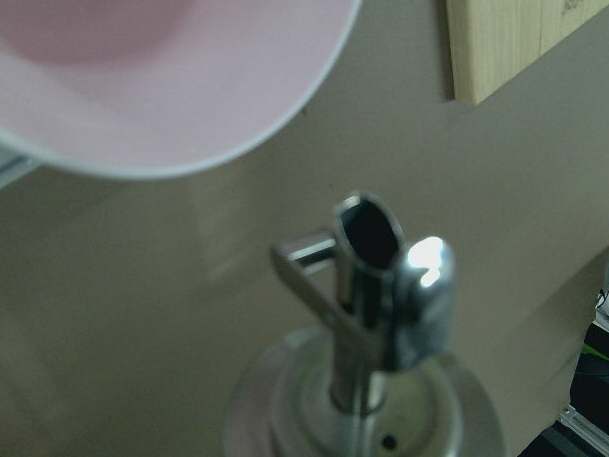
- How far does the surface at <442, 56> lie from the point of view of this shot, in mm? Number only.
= 282
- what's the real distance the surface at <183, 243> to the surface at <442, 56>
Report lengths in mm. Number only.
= 190
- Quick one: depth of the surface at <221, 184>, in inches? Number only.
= 9.3
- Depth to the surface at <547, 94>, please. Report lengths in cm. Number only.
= 37.2
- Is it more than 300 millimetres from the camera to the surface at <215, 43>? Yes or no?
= no
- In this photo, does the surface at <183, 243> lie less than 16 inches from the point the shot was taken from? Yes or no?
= yes
